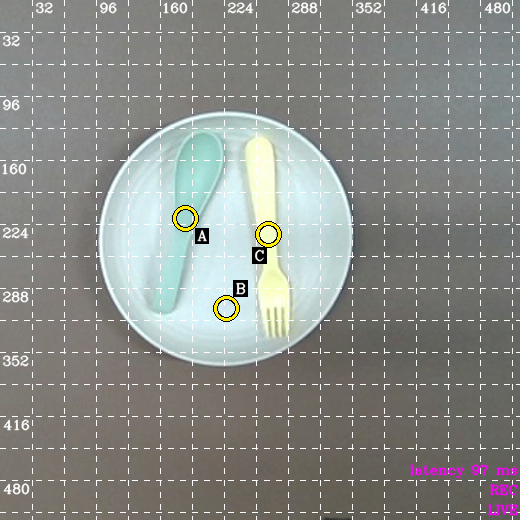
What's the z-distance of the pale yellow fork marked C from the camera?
Around 51 cm.
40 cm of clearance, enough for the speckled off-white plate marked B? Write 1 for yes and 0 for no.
1
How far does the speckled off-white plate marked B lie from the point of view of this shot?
Around 53 cm.
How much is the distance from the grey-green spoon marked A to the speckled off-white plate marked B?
Around 8 cm.
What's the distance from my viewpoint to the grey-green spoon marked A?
Around 50 cm.
